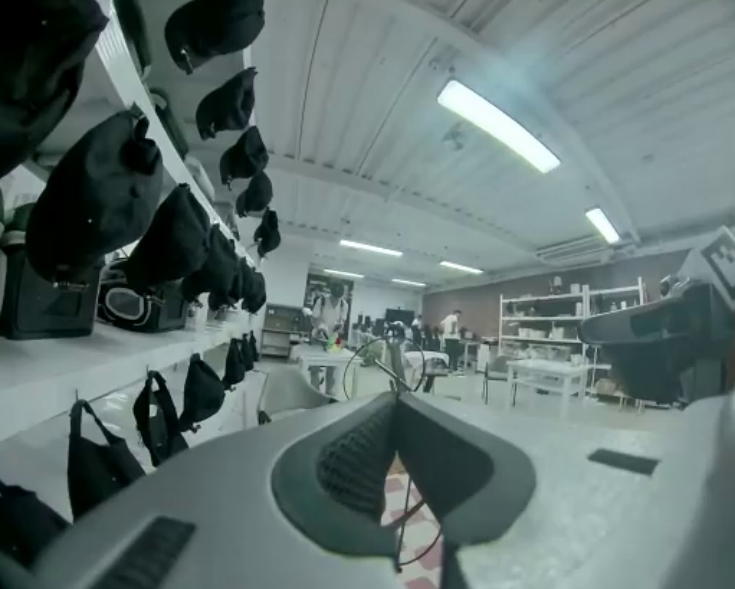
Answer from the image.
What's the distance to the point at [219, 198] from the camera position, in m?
0.90
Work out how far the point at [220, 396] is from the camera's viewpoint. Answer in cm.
60
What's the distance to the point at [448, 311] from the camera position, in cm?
521
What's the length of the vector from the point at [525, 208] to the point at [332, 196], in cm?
280
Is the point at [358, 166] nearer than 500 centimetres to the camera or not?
Yes
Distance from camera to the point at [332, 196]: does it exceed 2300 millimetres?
Yes
